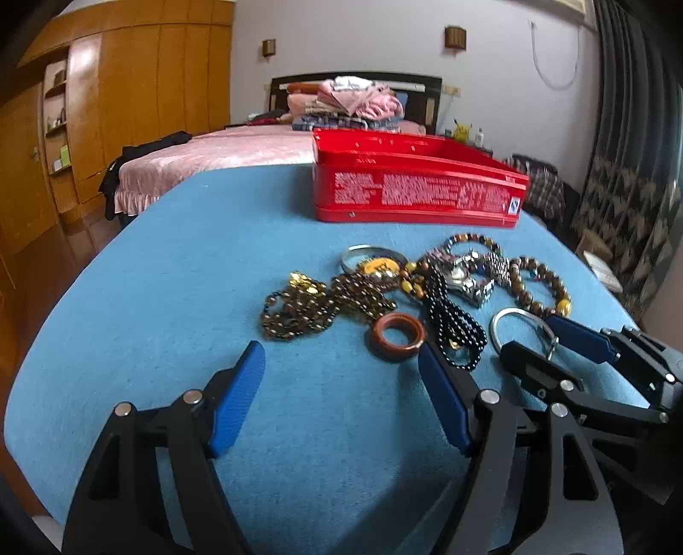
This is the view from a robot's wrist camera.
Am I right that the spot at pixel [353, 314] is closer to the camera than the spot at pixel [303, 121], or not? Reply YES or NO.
YES
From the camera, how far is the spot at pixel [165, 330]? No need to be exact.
About 13 centimeters
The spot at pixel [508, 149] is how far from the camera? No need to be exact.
About 176 centimeters
